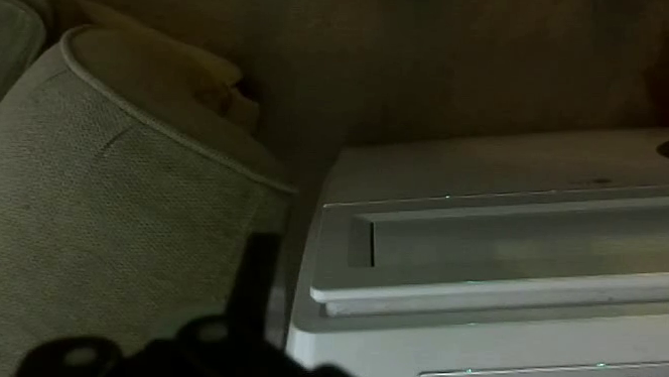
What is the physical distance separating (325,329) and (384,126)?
0.765 meters

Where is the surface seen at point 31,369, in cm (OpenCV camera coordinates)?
(-4.3, 2.5, 10.4)

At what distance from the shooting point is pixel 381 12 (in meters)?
1.148

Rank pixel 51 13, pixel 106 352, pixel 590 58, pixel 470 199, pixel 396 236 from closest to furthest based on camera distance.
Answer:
pixel 106 352, pixel 396 236, pixel 470 199, pixel 51 13, pixel 590 58

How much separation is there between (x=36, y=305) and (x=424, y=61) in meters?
0.755

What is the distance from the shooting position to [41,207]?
557mm

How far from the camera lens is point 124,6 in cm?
117.2

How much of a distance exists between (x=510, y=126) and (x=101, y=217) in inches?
29.94

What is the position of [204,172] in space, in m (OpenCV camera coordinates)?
(-0.099, -0.012, 0.559)

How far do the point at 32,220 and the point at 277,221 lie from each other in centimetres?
18.8

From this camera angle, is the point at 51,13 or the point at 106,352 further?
the point at 51,13

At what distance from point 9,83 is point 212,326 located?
2.571ft

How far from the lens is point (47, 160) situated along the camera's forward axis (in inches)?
21.97

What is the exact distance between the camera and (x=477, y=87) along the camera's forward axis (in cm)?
115.2

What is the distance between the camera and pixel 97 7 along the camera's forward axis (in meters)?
1.130

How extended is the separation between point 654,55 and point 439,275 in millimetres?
837

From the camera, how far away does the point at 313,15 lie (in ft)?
3.792

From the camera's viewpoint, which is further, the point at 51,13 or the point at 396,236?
the point at 51,13

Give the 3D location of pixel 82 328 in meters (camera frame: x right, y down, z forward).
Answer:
(-0.191, 0.106, 0.561)

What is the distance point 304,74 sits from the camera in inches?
46.12

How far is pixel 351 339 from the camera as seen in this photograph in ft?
1.402

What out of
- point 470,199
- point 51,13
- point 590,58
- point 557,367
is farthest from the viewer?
point 590,58

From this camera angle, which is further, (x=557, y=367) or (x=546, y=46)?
(x=546, y=46)
